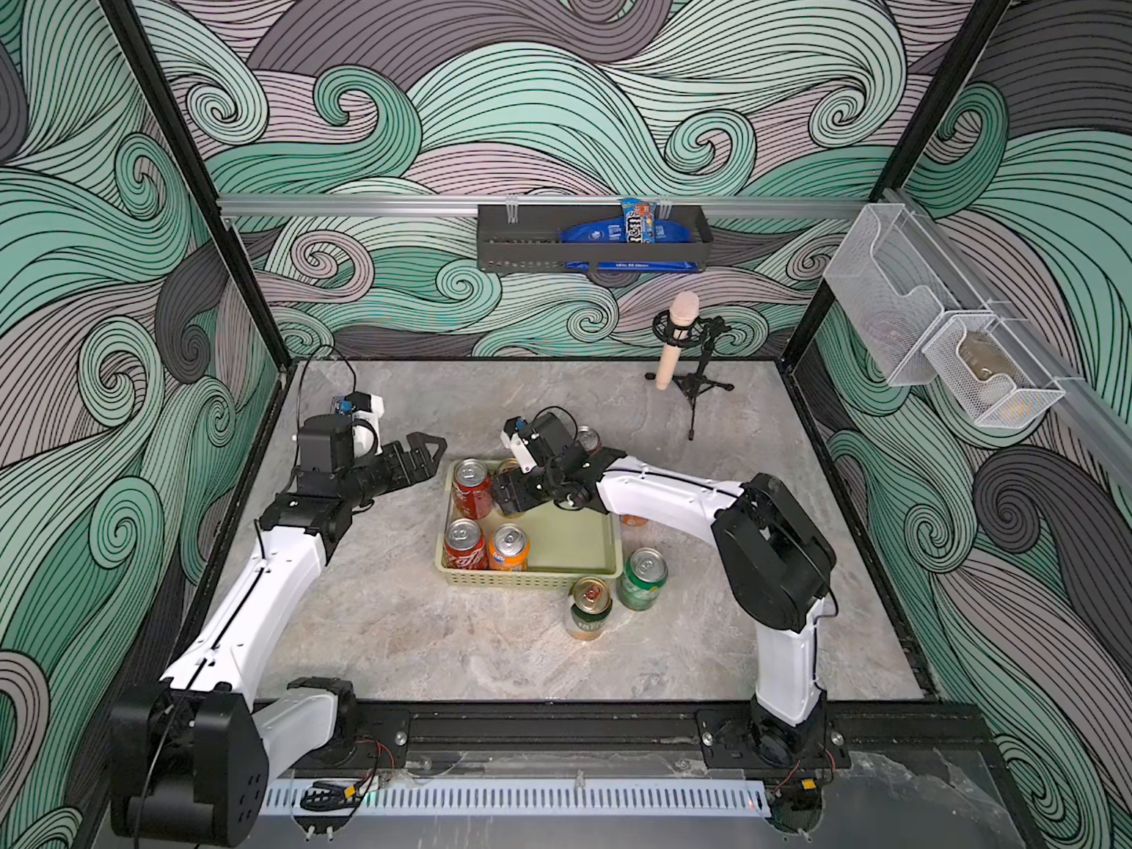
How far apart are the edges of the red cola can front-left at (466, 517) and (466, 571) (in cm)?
8.2
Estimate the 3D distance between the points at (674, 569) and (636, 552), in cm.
14.7
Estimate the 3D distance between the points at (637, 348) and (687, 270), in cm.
35.9
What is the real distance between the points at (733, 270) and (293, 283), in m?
0.923
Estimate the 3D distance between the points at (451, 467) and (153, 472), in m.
0.467
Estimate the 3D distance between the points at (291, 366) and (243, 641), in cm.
90.7
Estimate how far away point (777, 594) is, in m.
0.495
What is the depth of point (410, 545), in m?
0.945
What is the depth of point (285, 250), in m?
1.066
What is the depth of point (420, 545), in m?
0.945
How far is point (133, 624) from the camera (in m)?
0.787
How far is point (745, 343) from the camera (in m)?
1.251
